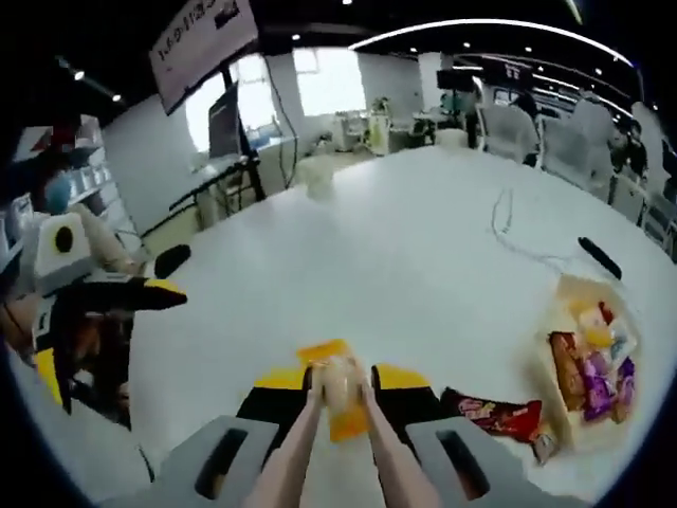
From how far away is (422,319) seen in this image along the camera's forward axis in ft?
0.668

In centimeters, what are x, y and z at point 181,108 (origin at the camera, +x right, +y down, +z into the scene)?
(-280.2, -268.5, 242.3)

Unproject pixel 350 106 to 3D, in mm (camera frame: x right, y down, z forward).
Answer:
(184, -3446, 4074)

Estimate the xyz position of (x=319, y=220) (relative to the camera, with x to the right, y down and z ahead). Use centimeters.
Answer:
(-4.0, -7.4, 39.2)

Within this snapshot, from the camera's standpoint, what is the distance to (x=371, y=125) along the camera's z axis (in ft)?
10.728

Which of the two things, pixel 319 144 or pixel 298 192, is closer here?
pixel 298 192

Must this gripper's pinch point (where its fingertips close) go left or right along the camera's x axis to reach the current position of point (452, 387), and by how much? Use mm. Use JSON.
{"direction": "right", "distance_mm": 77}

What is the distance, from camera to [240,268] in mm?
320

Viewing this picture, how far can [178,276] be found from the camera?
338 millimetres

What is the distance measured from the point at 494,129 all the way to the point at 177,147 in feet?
14.819

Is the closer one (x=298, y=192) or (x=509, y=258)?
(x=509, y=258)

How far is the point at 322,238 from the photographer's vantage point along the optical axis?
0.345 metres

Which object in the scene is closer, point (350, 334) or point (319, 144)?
point (350, 334)

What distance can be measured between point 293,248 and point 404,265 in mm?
168

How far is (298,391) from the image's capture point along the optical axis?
0.249ft

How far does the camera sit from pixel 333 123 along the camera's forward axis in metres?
3.888

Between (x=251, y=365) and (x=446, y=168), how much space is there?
24.93 inches

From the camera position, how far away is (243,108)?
3181 mm

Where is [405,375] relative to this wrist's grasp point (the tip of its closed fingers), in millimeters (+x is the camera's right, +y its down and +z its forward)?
(18, -3, -36)

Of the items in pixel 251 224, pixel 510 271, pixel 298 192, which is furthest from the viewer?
pixel 298 192

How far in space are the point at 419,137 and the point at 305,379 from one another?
377.3 centimetres

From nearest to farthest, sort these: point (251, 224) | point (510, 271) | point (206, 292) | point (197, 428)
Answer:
point (197, 428) < point (510, 271) < point (206, 292) < point (251, 224)

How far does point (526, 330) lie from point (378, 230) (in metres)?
0.249

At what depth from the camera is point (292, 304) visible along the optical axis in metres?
0.247

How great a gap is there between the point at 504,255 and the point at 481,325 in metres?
0.127

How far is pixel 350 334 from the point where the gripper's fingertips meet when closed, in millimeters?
79

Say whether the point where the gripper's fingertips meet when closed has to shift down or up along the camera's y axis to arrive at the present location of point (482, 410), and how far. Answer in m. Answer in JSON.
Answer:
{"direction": "down", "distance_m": 0.052}
